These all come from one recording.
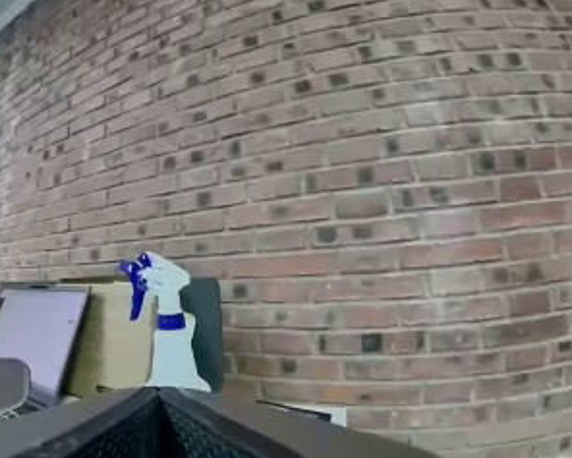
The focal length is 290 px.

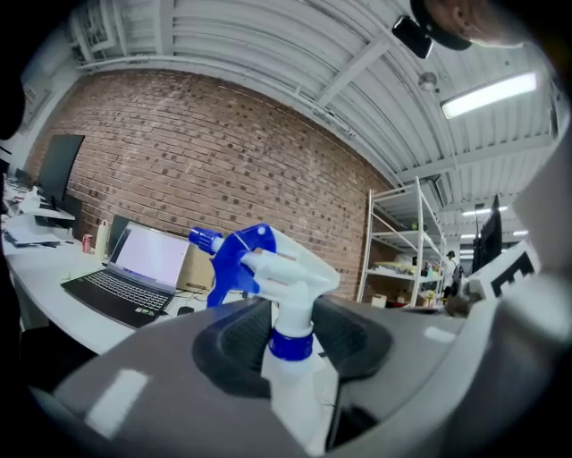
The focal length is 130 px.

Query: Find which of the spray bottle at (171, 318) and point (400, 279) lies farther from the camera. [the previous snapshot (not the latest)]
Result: point (400, 279)
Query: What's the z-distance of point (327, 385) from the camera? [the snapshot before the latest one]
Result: 640 millimetres
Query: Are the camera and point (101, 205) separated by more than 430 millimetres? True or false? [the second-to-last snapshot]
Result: true
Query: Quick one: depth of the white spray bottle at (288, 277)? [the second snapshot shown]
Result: 91 millimetres
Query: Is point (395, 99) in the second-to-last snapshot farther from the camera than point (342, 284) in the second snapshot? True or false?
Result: false
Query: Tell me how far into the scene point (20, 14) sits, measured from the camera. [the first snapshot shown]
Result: 885 millimetres
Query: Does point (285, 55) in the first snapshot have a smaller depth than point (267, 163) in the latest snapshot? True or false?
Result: true
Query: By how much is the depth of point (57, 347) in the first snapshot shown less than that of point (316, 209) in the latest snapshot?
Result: 768 millimetres
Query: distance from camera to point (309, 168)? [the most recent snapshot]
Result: 1161 millimetres
